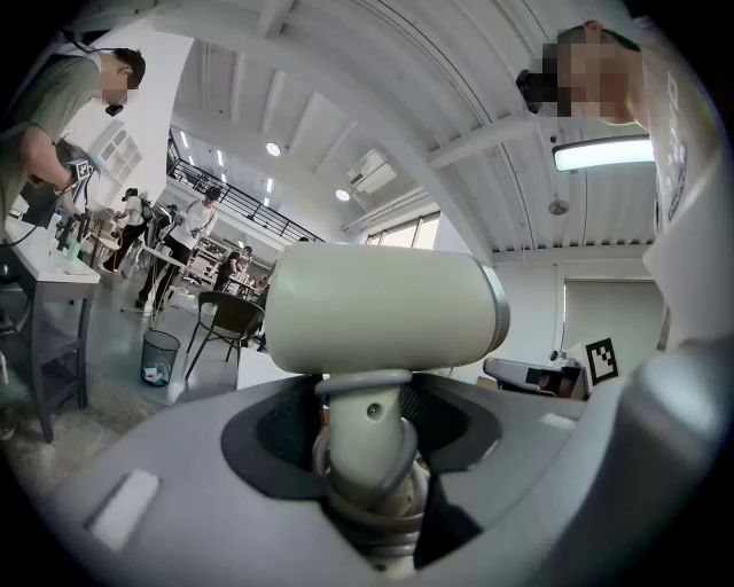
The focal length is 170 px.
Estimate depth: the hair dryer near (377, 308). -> 7 cm
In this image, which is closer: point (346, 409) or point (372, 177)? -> point (346, 409)
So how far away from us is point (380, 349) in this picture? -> 7 cm
